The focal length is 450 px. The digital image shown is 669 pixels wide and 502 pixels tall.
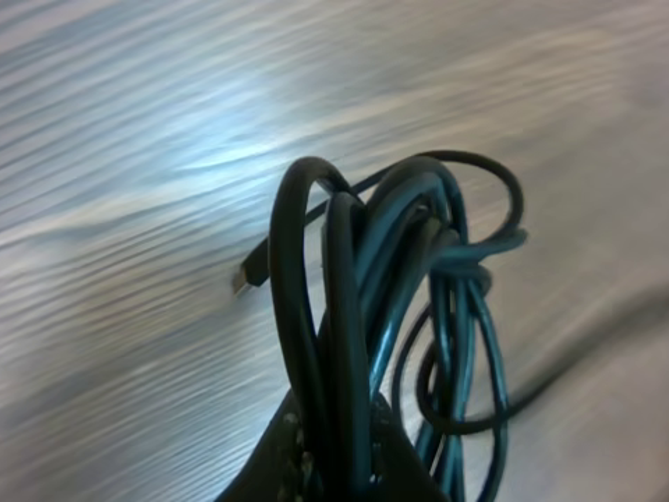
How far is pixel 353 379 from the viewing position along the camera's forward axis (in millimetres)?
74

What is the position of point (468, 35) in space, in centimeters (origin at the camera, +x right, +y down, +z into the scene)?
(8.4, -13.4, 27.8)

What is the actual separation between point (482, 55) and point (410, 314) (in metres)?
0.168

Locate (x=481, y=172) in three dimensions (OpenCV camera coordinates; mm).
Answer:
(93, -49, 282)

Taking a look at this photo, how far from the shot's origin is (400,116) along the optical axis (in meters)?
0.265

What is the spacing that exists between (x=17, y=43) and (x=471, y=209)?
25.1cm

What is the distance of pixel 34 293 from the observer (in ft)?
0.695

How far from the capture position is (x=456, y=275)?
132 millimetres

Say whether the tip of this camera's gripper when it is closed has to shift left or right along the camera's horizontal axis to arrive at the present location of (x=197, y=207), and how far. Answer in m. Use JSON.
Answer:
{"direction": "left", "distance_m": 0.071}

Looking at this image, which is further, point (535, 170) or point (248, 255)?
point (535, 170)

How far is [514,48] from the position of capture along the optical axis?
0.947ft

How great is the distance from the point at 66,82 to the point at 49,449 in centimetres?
17.3

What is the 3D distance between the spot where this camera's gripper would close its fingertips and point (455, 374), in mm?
57

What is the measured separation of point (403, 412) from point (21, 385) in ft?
0.646

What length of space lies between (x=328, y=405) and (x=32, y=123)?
211mm

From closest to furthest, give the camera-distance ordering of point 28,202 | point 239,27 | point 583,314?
point 28,202 < point 239,27 < point 583,314

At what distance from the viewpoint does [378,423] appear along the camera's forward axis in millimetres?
75

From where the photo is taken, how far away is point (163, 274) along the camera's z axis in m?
0.228

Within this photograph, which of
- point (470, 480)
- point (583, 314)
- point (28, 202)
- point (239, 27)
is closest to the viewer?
point (28, 202)

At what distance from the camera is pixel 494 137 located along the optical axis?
284mm

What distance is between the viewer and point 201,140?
0.233 metres

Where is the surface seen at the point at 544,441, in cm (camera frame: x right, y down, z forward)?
(14.1, 12.8, 29.9)

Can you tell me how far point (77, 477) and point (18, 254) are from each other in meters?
0.109

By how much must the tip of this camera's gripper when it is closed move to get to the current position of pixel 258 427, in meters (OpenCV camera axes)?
(-0.042, 0.061, 0.148)

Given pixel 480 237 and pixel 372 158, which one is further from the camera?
pixel 480 237

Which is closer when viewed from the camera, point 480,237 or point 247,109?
point 247,109

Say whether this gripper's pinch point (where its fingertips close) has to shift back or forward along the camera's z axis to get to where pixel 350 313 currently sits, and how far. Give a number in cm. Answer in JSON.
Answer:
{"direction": "back", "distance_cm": 1.8}
